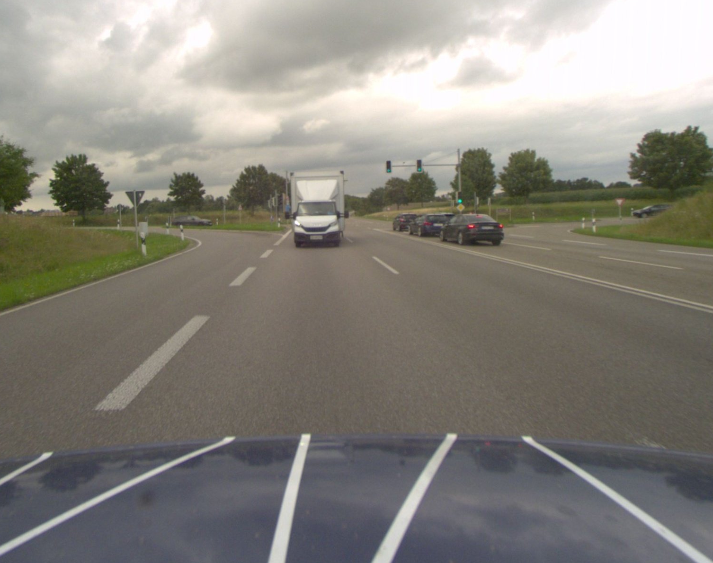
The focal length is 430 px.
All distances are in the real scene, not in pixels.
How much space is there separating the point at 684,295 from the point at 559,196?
260 feet

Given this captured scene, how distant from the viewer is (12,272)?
1216cm

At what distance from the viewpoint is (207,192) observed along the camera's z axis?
68229 mm

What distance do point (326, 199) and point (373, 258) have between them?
20.7ft

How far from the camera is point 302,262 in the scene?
46.7ft

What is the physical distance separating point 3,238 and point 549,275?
19.4m

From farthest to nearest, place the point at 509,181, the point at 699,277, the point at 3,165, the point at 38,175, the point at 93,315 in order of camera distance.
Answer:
the point at 509,181
the point at 38,175
the point at 3,165
the point at 699,277
the point at 93,315

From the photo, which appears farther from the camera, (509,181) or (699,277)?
(509,181)

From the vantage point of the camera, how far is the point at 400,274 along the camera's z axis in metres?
11.5

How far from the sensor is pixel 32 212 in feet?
77.5

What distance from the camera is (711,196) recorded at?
30.5 m

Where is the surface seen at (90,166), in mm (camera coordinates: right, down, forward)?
(-40721, -17247, 59331)

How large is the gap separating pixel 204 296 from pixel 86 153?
2638 inches

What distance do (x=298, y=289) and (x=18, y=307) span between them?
546 cm

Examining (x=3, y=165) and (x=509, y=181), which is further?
(x=509, y=181)

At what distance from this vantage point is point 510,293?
9.05 m

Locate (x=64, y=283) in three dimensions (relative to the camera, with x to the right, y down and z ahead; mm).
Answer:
(-7953, 74, 10906)

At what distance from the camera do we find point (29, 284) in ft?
37.5

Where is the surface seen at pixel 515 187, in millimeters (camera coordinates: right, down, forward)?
(25392, -15707, 72397)

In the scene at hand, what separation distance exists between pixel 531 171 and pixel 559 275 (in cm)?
6479

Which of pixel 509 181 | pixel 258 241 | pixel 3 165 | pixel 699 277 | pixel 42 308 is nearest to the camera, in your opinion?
pixel 42 308

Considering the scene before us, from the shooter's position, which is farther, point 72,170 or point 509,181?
point 509,181

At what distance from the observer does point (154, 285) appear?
10.3 metres
